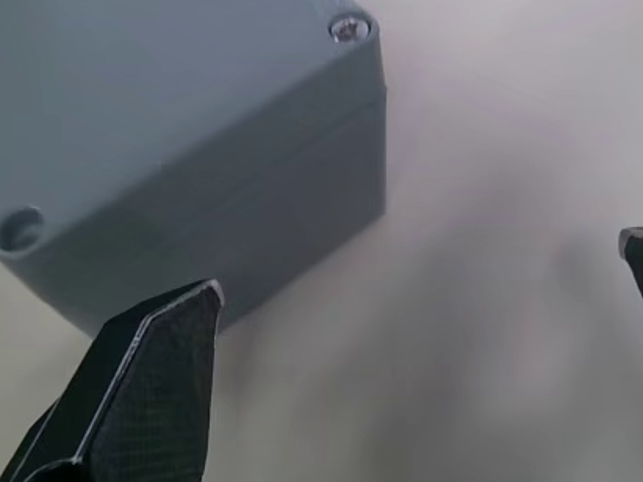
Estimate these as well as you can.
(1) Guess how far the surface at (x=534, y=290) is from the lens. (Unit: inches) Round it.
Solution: Approximately 6 inches.
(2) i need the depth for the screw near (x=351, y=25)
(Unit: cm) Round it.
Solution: I'd estimate 10 centimetres.
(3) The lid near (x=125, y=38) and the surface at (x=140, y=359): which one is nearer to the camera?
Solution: The surface at (x=140, y=359), it seems.
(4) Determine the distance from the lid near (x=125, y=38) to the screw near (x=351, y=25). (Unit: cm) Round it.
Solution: It's about 4 centimetres.
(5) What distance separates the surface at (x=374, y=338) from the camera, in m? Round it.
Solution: Estimated at 0.14 metres.
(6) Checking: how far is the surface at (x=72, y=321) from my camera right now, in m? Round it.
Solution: It's 0.10 metres away.
